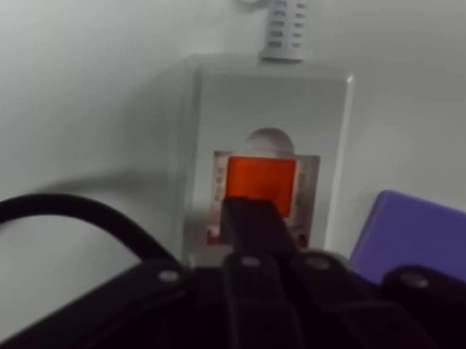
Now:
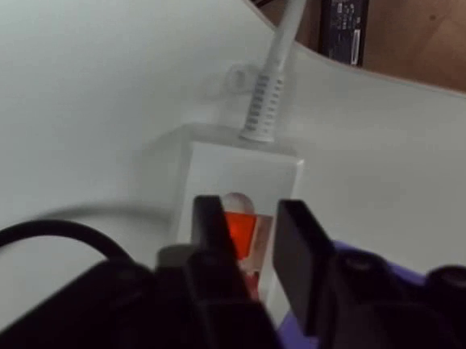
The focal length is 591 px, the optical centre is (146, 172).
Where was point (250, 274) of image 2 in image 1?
[295, 236]
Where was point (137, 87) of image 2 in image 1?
[117, 14]
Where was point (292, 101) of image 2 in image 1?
[320, 10]
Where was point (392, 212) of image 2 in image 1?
[459, 145]
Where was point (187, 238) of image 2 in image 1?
[206, 200]
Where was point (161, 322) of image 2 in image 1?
on the gripper
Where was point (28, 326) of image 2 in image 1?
on the gripper
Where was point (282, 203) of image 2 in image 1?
moved
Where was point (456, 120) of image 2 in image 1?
out of view
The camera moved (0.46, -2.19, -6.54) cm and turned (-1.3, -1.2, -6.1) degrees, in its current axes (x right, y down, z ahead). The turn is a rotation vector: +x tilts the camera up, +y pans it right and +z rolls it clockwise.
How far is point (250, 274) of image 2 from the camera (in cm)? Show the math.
Match in image 1: (295, 236)
Lens distortion: small
Without the rotation = (295, 236) rotated by (1.3, 1.2, 6.1) degrees = (301, 239)
Parallax in x = 301 - 250 = 51 px
Pixels from centre = 301 - 146 = 155 px
Depth = (focal length * move right - pixels from centre * move ahead) / parallax = (591 * 0.46 - 155 * (-6.54)) / 51 = (271.86 - (-1013.7)) / 51 = 1285.56 / 51 = 25.2 cm
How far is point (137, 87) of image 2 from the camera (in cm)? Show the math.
Match in image 1: (117, 14)
Lens distortion: small
Without the rotation = (117, 14) rotated by (1.3, 1.2, 6.1) degrees = (147, -2)
Parallax in y = -2 - 87 = -89 px
Pixels from centre = -2 - 172 = -174 px
Depth = (focal length * move down - pixels from centre * move ahead) / parallax = (591 * (-2.19) - (-174) * (-6.54)) / (-89) = (-1294.29 - 1137.96) / (-89) = -2432.25 / (-89) = 27.3 cm
